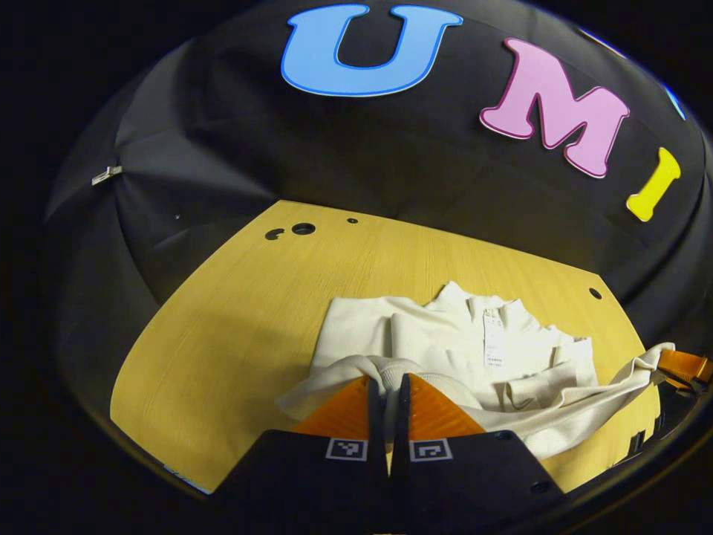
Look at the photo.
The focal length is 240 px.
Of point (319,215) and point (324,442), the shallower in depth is point (324,442).
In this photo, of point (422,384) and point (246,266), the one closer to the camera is point (422,384).
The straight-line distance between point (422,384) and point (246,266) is 40.3 centimeters.
